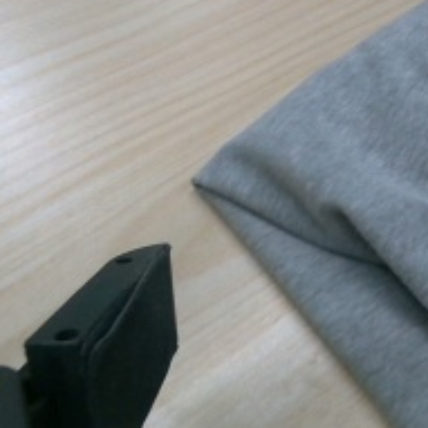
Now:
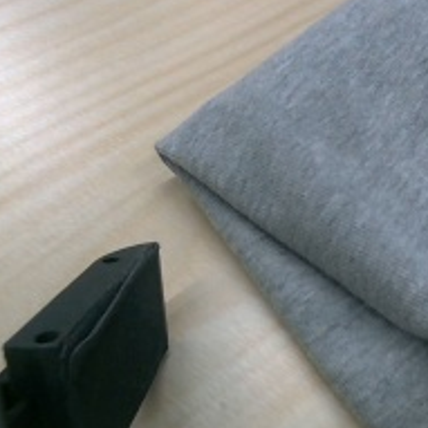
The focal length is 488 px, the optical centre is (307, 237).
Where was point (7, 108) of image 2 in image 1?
[72, 120]
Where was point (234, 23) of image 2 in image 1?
[239, 58]
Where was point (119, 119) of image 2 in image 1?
[155, 129]
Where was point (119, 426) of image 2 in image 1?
on the gripper
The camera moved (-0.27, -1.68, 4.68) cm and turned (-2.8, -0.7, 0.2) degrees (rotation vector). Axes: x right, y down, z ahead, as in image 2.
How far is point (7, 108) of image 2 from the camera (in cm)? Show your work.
In image 1: (72, 120)
Lens distortion: small
Corrected for the turn = (72, 120) rotated by (2.8, 0.7, -0.2) degrees = (76, 96)
Disparity in x = 76 - 7 = 69 px
Pixels from centre = 76 - 307 = -231 px
Depth = (focal length * move right - pixels from centre * move ahead) / disparity = (488 * (-0.27) - (-231) * 4.68) / 69 = (-131.76 - (-1081.08)) / 69 = 949.32 / 69 = 13.8 cm
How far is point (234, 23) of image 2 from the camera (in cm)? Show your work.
In image 1: (239, 58)
Lens distortion: small
Corrected for the turn = (239, 58) rotated by (2.8, 0.7, -0.2) degrees = (243, 31)
Disparity in x = 243 - 234 = 9 px, too small to triangulate
Depth by eye: about 16.1 cm
